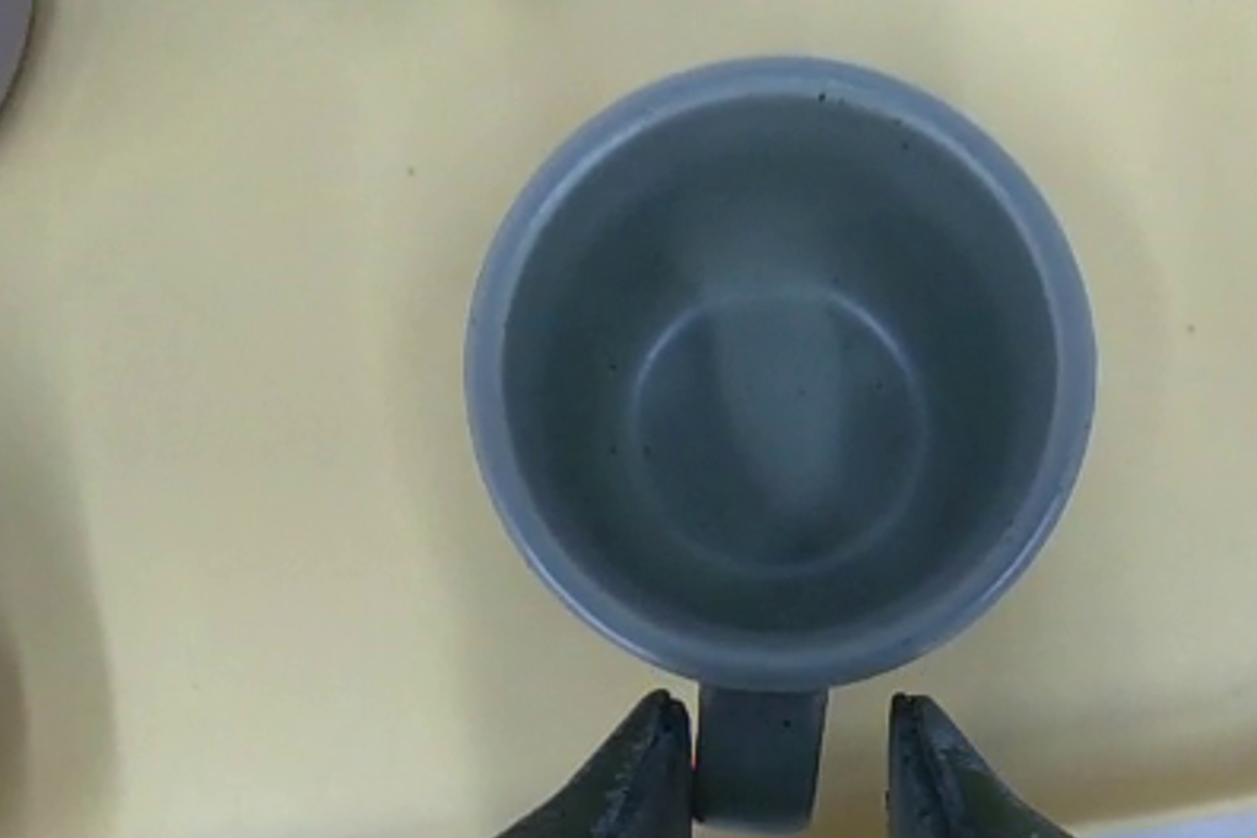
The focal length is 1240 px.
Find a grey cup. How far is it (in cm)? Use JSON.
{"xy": [776, 411], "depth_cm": 15.4}
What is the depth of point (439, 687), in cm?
18.1
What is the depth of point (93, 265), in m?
0.182
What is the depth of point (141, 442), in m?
0.181
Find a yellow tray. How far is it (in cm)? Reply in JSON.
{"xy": [166, 442], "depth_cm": 18.1}
